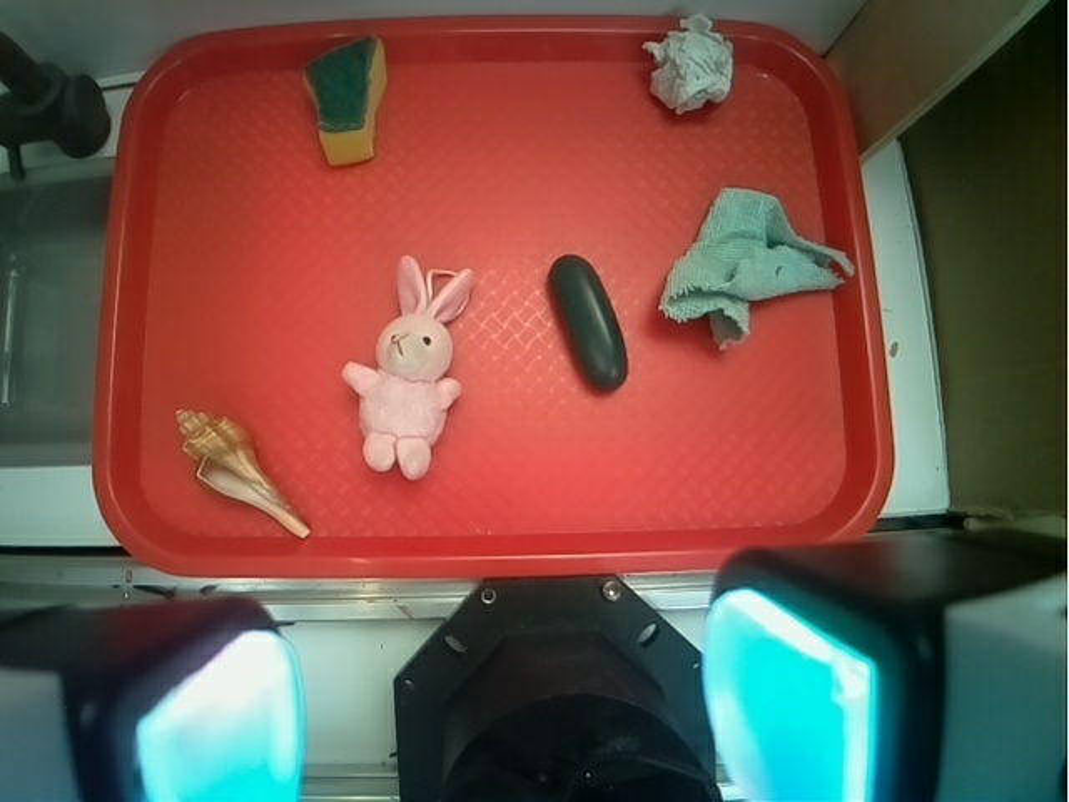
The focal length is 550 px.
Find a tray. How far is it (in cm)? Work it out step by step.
Location: (117, 335)
Opposite edges: (103, 307), (876, 288)
Size in pixels = sqrt((876 - 103)**2 + (307 - 288)**2) = 773 px
True size ~ 43.4 cm
Depth = focal length * true size / size in pixels = 550 * 43.4 / 773 = 30.9 cm
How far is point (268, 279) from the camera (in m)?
0.311
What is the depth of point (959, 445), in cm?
31.0
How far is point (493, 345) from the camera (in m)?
0.308
